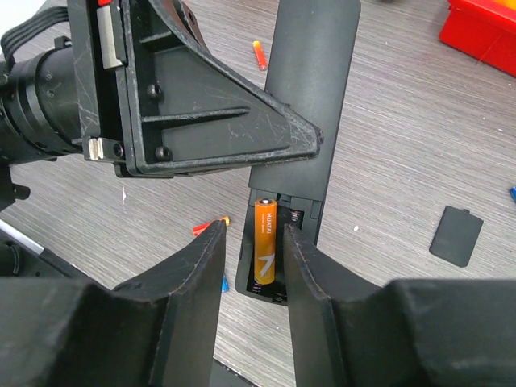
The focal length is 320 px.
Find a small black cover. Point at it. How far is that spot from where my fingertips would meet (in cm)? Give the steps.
Where the fingertips would meet: at (253, 231), depth ≈ 14.9 cm
Small black cover: at (459, 227), depth ≈ 32.8 cm
Forward = object depth - fingertip depth = 32.8 - 14.9 = 17.9 cm
Right of the fingertips ≈ 21.3 cm
Down from the fingertips ≈ 1.8 cm
Straight-line distance = √(forward² + right² + down²) = √(17.9² + 21.3² + 1.8²) = 27.9 cm
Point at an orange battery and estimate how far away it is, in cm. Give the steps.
Pixel: (266, 207)
Edge pixels: (264, 284), (265, 199)
Apparent size = √((265 - 264)² + (284 - 199)²) = 85 px
Real size ≈ 4.2 cm
Depth = focal length · real size / apparent size = 320 · 4.2 / 85 = 15.8 cm
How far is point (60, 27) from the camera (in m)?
0.48
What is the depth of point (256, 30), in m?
0.44
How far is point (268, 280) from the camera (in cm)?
15.4
